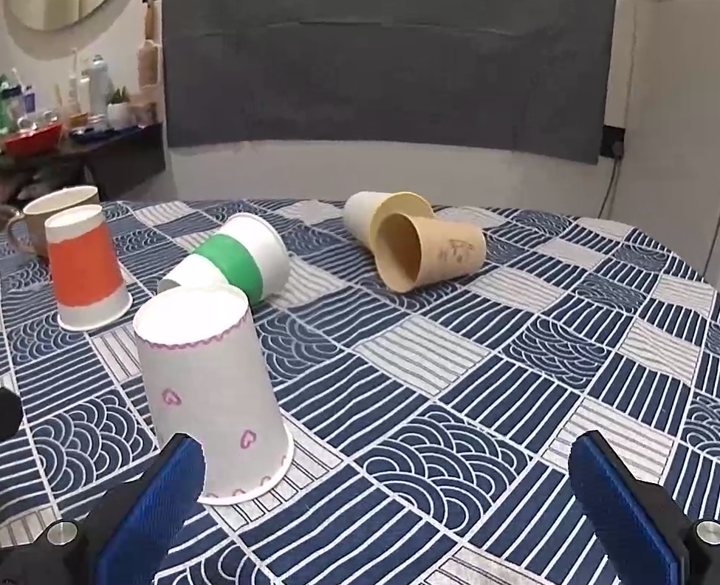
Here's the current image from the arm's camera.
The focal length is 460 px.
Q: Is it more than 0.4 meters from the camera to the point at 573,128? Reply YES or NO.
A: YES.
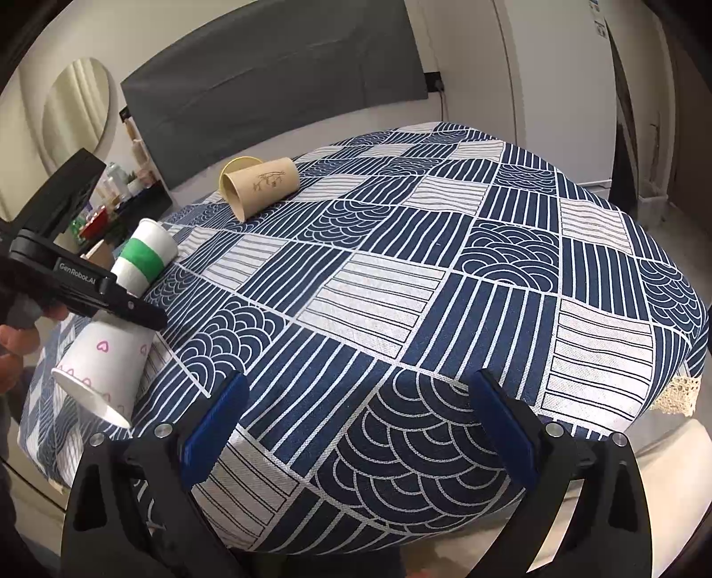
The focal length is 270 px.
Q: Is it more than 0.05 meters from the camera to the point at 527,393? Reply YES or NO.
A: YES.
